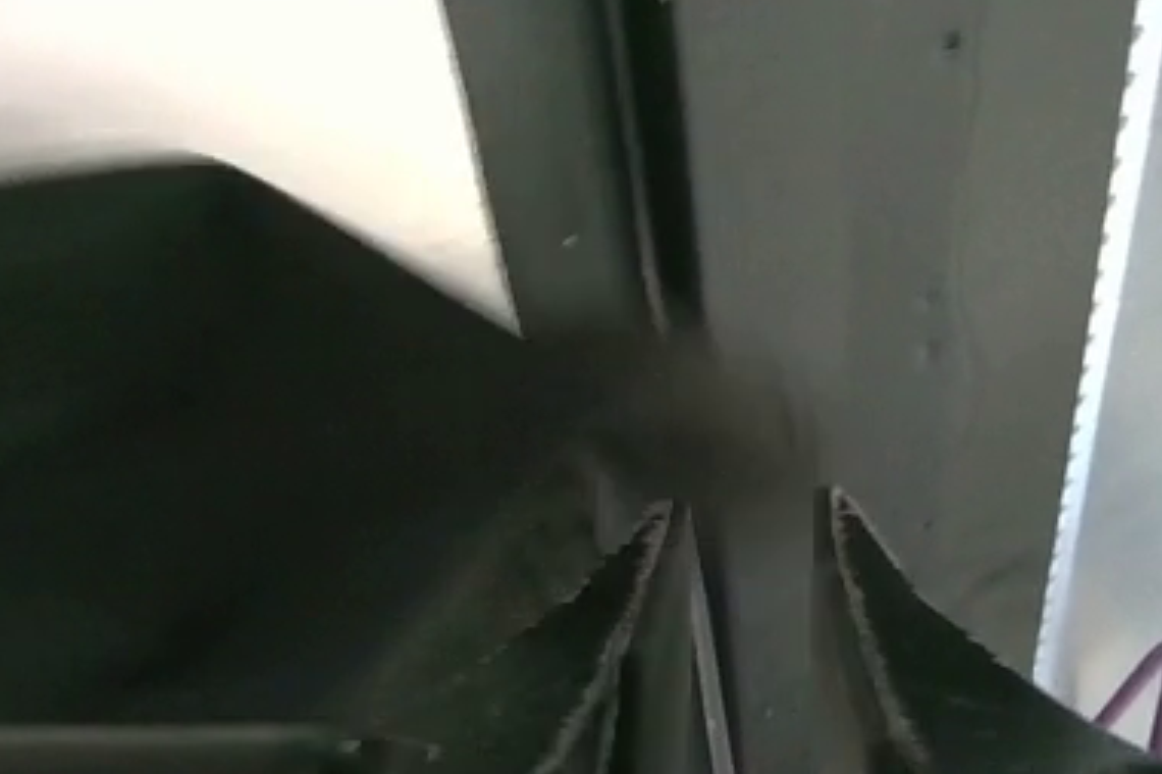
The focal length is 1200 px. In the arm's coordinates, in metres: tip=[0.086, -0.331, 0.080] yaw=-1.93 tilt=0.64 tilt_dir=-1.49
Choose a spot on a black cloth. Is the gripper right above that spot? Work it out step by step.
Black cloth: pixel (129, 435)
Spot straight below the gripper: (498, 275)
Gap right in the image ≈ -0.061 m
Gap up in the image ≈ -0.004 m
Image right, in the arm's axes = (cos(yaw), sin(yaw)) = (cos(-1.93), sin(-1.93)) = (-0.352, -0.936)
Image up, in the arm's axes = (-sin(yaw), cos(yaw)) = (0.936, -0.352)
Move = gap right * image right + gap up * image up = -0.061 * (-0.352, -0.936) + (-0.004) * (0.936, -0.352) = (0.018, 0.059) m
Target = tip + move = (0.086, -0.331) + (0.018, 0.059) = (0.104, -0.272) m
Length of the move = sqrt(0.018^2 + 0.059^2) = 0.062 m
Lined up (within 0.02 m)? 0.062 >= 0.02, so no
